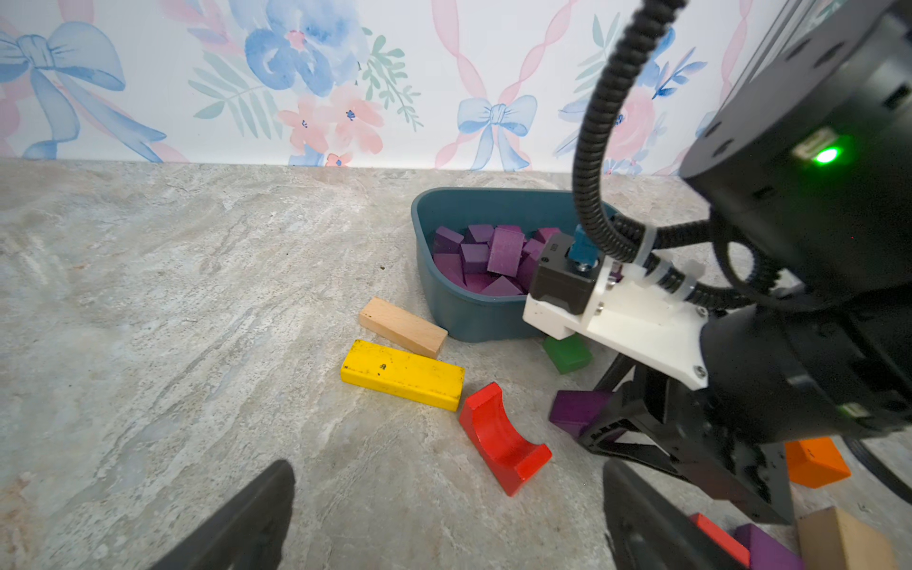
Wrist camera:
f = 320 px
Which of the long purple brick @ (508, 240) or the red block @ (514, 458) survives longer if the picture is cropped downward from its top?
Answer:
the red block
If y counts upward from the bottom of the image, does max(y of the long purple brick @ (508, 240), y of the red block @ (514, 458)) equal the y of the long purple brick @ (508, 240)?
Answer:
yes
